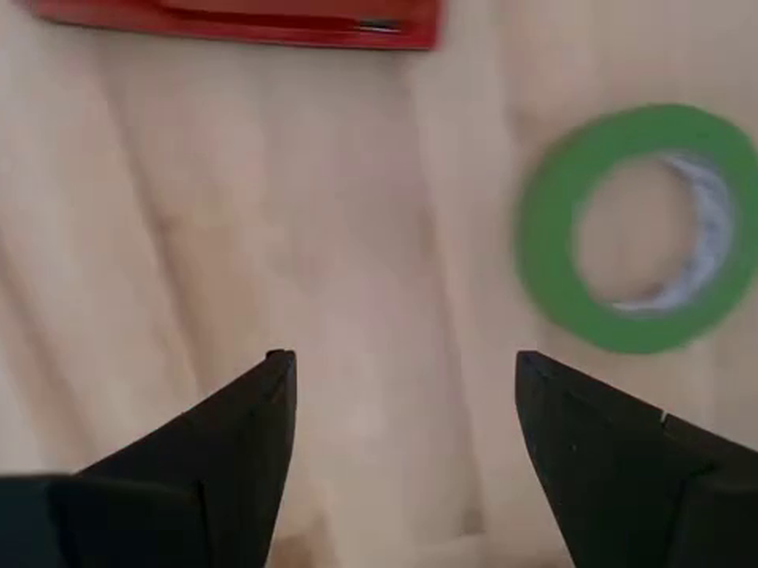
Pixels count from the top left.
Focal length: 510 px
> What's the hand-relative offset to the green tape roll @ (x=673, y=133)?
0.130 metres to the right, 0.043 metres up and 0.145 metres forward
